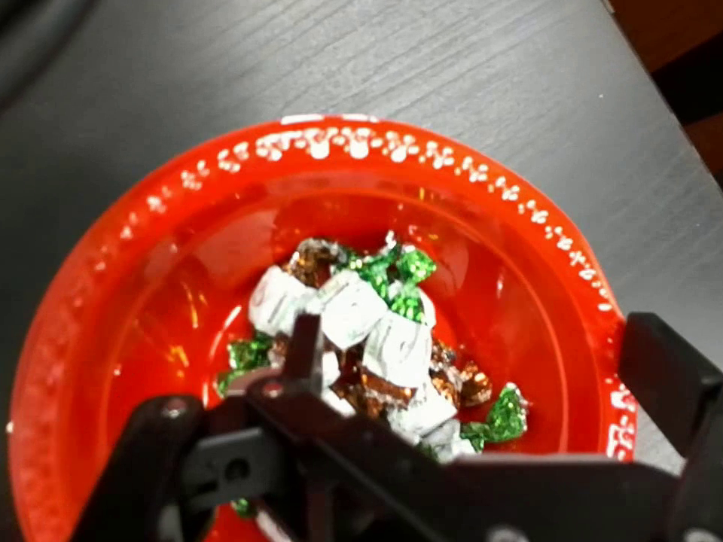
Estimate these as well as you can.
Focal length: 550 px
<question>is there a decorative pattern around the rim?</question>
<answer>yes, there's a raised pattern running along the rim.</answer>
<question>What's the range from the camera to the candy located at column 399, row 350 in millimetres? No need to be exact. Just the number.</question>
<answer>181</answer>
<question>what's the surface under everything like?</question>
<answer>a dark, wood-grain tabletop</answer>
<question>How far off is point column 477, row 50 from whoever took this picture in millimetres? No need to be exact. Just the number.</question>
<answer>217</answer>
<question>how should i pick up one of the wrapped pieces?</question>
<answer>pinch just one piece gently from the top of the pile so you don't squash it or tear the wrapper.</answer>
